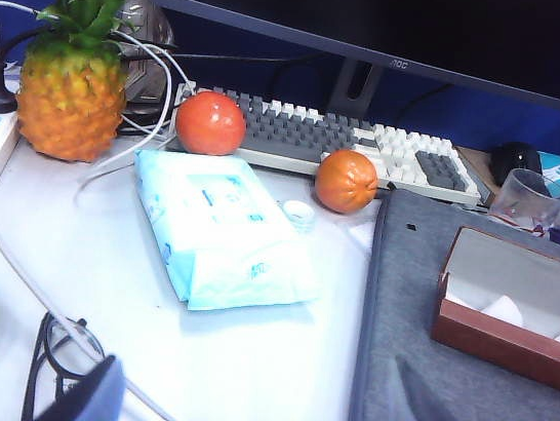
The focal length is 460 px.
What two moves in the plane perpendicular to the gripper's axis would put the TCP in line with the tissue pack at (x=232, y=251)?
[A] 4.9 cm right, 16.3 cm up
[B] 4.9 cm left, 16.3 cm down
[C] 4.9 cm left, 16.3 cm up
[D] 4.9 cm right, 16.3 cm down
B

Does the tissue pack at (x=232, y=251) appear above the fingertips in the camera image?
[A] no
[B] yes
B

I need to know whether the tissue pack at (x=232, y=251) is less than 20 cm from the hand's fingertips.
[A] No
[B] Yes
A

